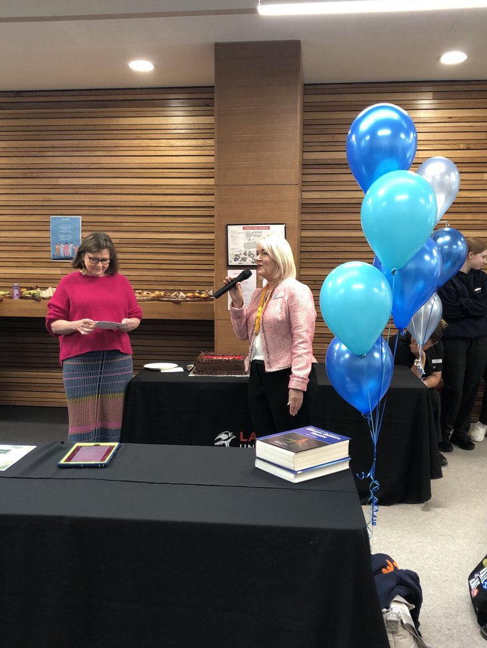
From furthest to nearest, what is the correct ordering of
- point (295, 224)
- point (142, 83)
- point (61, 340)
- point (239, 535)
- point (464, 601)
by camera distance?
point (142, 83) > point (295, 224) > point (61, 340) > point (464, 601) > point (239, 535)

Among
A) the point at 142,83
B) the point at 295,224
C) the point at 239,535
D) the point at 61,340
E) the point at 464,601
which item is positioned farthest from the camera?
the point at 142,83

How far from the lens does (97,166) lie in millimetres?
5725

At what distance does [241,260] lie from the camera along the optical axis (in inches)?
182

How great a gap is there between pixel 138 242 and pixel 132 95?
1479mm

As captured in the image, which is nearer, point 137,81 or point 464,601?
point 464,601

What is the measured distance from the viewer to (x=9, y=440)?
15.7 feet

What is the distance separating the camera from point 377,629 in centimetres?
157

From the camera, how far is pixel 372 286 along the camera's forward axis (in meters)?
2.18

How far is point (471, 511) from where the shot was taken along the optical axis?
11.7 feet

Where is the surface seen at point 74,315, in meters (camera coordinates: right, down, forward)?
(-1.03, -0.05, 3.34)

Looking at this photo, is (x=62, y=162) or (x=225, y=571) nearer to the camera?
(x=225, y=571)

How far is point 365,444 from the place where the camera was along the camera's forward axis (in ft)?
12.1

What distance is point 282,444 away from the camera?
1916 millimetres

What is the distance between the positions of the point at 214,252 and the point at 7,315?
2.15 meters

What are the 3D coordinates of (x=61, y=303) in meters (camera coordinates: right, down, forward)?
(-1.10, -0.13, 3.32)

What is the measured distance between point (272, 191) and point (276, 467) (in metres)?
3.06

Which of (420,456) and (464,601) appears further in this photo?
(420,456)

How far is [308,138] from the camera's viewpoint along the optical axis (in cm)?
551

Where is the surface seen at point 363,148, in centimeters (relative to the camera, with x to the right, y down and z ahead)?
(53, -78, 247)

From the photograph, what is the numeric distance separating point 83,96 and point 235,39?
6.56 feet

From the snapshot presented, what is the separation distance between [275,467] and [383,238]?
996 mm

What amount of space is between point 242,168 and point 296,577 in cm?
358
